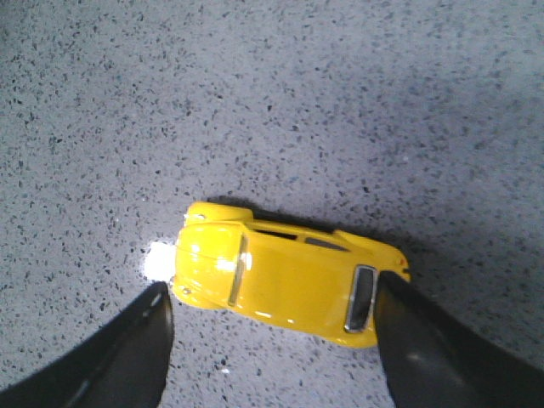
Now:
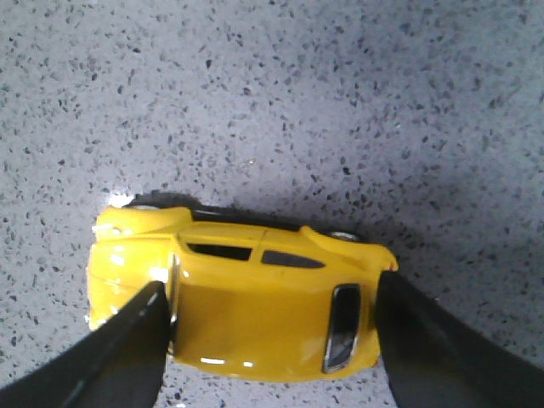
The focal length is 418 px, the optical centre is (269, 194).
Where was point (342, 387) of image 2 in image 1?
[357, 365]
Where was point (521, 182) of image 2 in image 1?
[501, 206]
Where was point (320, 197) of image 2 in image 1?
[345, 208]
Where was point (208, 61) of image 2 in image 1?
[269, 106]
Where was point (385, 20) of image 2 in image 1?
[397, 84]
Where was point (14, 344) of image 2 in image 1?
[101, 309]
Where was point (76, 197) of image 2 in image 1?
[165, 198]
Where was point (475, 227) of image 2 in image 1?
[465, 238]
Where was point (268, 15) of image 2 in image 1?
[313, 77]
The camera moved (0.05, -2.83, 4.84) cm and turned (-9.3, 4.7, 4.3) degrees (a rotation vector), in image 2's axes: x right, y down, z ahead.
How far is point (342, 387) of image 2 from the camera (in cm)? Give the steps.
Same point in image 1: (357, 365)
Lens distortion: small
With the camera's turn undone = (357, 365) rotated by (9.3, -4.7, -4.3) degrees = (328, 283)
Parallax in y = 283 - 387 = -104 px
Pixels from centre = 283 - 194 = 89 px
Depth = (focal length · move down - pixels from centre · move ahead) / parallax = (418 · (-2.83) - 89 · 4.84) / (-104) = (-1182.94 - 430.76) / (-104) = -1613.7 / (-104) = 15.5 cm
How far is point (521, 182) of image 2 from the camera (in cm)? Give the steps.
Same point in image 1: (501, 206)
Lens distortion: small
With the camera's turn undone = (501, 206) rotated by (9.3, -4.7, -4.3) degrees = (458, 123)
Parallax in x = 458 - 521 = -63 px
Pixels from centre = 458 - 269 = 189 px
Depth = (focal length · move right - pixels from centre · move ahead) / parallax = (418 · 0.05 - 189 · 4.84) / (-63) = (20.9 - 914.76) / (-63) = -893.86 / (-63) = 14.2 cm
